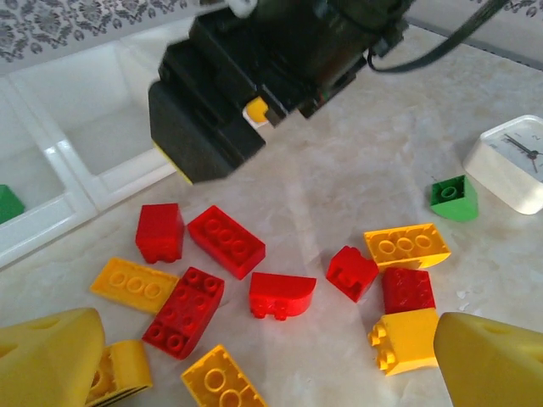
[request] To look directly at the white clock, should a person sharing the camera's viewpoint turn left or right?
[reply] right
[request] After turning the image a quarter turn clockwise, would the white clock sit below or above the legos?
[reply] below
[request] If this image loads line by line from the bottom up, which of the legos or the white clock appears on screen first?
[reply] the legos
